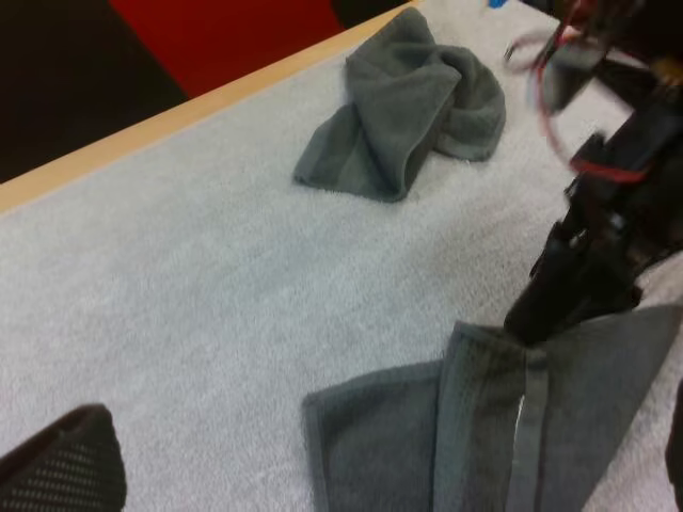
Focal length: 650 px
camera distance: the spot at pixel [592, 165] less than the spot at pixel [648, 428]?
Yes
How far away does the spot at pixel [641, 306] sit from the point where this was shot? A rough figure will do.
491 mm
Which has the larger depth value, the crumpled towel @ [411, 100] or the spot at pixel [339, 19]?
The spot at pixel [339, 19]
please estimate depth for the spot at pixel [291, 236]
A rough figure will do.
552 mm
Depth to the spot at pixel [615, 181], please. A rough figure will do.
304 mm
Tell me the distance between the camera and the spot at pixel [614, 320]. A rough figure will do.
483 mm
